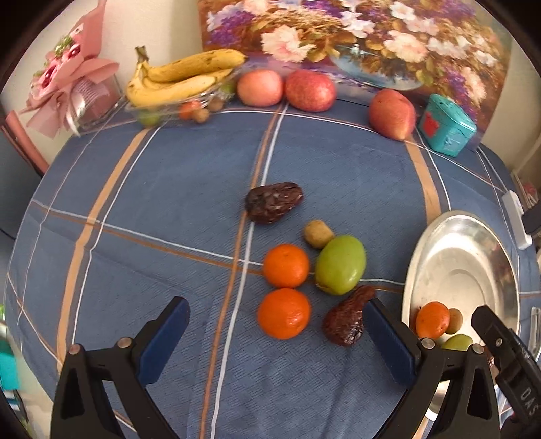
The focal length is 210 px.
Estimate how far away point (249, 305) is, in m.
0.17
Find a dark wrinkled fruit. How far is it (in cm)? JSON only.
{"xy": [267, 203], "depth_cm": 17.2}
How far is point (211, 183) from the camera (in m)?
0.22
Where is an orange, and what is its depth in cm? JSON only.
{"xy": [284, 310], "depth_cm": 13.6}
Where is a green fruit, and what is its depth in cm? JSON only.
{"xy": [340, 264], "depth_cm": 14.8}
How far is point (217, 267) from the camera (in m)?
0.18
